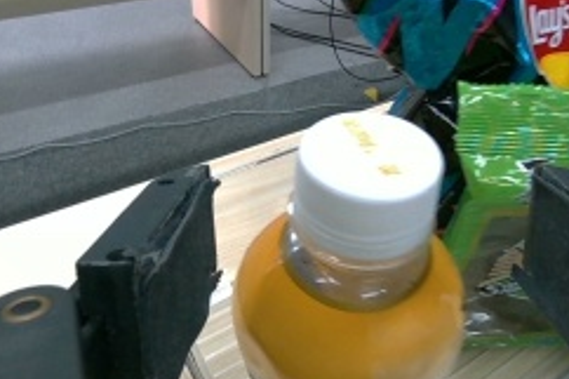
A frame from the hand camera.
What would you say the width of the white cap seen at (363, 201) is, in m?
Approximately 0.028 m.

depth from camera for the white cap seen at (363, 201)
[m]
0.095 m or so.

